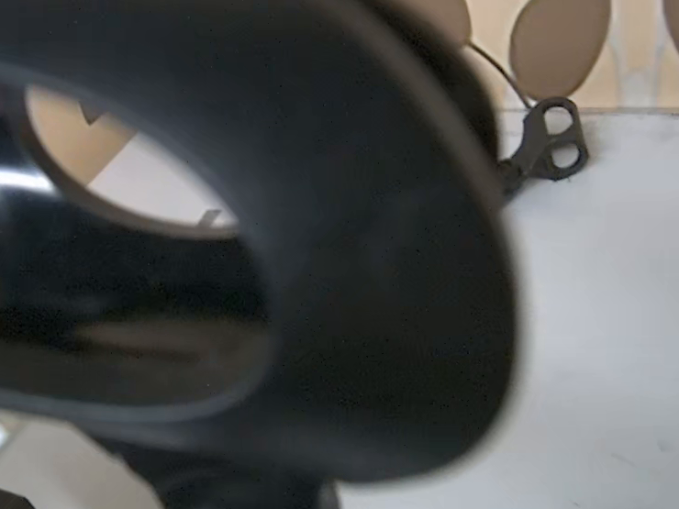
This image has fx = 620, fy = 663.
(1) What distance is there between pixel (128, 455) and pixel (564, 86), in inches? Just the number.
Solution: 20.4
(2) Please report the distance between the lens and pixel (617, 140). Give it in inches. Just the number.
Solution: 18.6
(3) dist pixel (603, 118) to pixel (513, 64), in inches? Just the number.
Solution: 3.2
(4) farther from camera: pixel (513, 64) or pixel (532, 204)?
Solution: pixel (513, 64)
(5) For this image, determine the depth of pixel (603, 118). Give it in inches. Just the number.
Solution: 19.5
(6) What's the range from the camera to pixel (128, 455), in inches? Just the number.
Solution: 2.3
